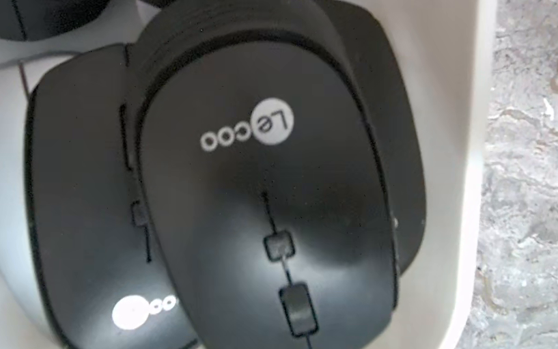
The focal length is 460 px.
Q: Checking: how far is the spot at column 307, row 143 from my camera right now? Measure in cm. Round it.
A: 10 cm
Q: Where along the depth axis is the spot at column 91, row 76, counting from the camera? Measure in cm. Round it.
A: 12 cm
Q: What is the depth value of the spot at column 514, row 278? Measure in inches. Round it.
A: 10 in
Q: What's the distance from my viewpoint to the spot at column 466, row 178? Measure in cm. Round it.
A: 13 cm
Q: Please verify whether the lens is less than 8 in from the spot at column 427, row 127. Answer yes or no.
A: yes
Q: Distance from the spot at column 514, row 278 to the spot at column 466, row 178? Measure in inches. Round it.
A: 6 in
